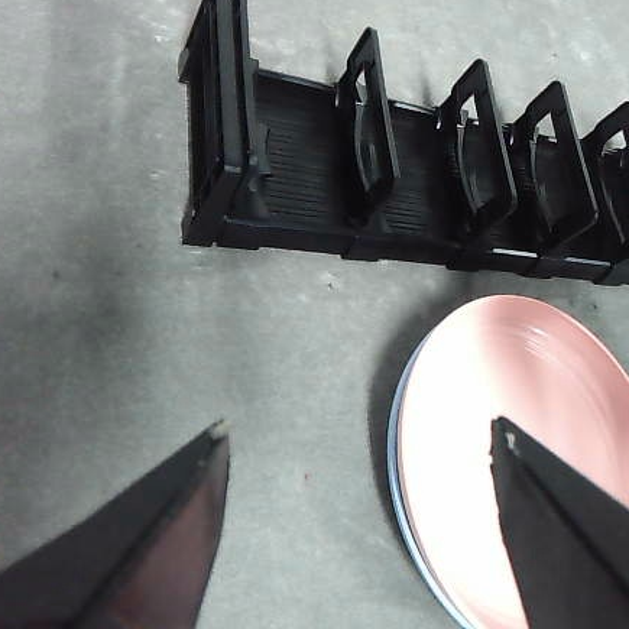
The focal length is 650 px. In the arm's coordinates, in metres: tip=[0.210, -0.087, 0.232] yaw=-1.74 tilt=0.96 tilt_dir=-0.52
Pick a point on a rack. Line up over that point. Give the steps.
Rack: pixel (451, 180)
Going straight down, the gripper lands at: (152, 567)
Offset right in the picture: about 0.156 m
Offset up in the picture: about 0.246 m
Picture right, in the arm's axes = (cos(yaw), sin(yaw)) = (cos(-1.74), sin(-1.74)) = (-0.168, -0.986)
Picture up, in the arm's axes = (-sin(yaw), cos(yaw)) = (0.986, -0.168)
Move = offset right * picture right + offset up * picture up = 0.156 * (-0.168, -0.986) + 0.246 * (0.986, -0.168) = (0.216, -0.195) m
Target = tip + move = (0.210, -0.087) + (0.216, -0.195) = (0.426, -0.282) m
Distance to move = sqrt(0.216^2 + (-0.195)^2) = 0.291 m
Lined up to begin with (within 0.02 m)? 0.291 >= 0.02, so no
